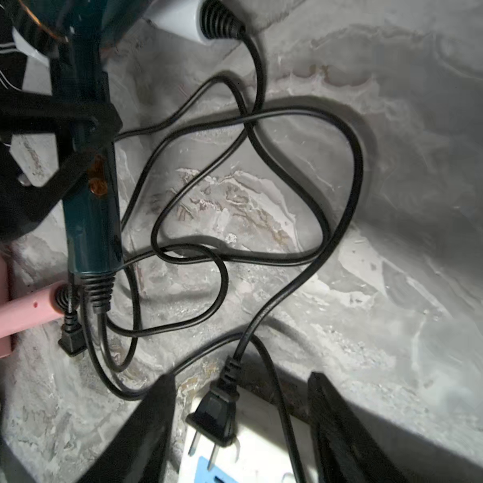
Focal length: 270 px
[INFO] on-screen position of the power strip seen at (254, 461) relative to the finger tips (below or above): below
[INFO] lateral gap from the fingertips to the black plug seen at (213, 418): 0.6in to the left
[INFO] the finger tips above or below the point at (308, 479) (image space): above
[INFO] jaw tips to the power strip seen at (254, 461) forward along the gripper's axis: 0.8in
